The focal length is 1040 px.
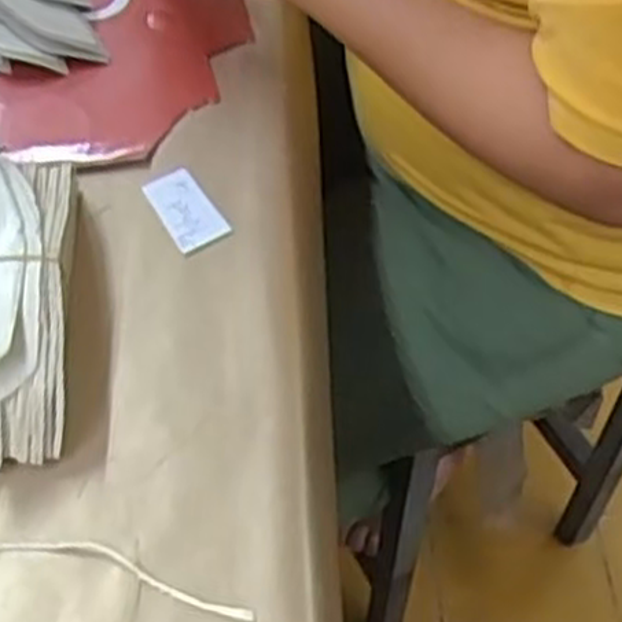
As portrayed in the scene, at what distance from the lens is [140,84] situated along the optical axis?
607 mm

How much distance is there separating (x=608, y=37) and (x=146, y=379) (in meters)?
0.258

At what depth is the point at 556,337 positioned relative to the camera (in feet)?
2.161

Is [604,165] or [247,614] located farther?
[604,165]

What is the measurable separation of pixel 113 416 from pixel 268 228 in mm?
136

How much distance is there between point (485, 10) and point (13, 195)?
0.933 ft

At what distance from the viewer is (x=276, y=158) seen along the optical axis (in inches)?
22.85

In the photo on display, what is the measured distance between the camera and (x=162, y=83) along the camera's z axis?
609 millimetres

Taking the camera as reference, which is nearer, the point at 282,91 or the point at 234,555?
the point at 234,555

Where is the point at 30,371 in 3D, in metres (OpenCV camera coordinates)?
(-0.116, 0.025, 0.428)

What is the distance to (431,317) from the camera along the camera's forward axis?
0.651 m

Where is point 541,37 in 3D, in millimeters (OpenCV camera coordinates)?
(109, -130, 499)

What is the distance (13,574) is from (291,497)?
0.117m

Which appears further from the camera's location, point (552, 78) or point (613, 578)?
point (613, 578)

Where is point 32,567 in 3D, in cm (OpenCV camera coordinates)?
(-11.2, 10.3, 41.6)

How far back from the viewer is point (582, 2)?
471mm

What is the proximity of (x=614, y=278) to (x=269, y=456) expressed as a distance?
1.017 feet

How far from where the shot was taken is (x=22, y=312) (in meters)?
0.437

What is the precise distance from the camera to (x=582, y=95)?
491 millimetres

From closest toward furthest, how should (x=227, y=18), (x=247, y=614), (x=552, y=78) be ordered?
(x=247, y=614), (x=552, y=78), (x=227, y=18)

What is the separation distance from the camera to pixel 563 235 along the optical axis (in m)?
0.645

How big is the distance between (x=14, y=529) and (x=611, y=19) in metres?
0.338

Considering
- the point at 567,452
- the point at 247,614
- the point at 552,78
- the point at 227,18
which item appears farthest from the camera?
the point at 567,452
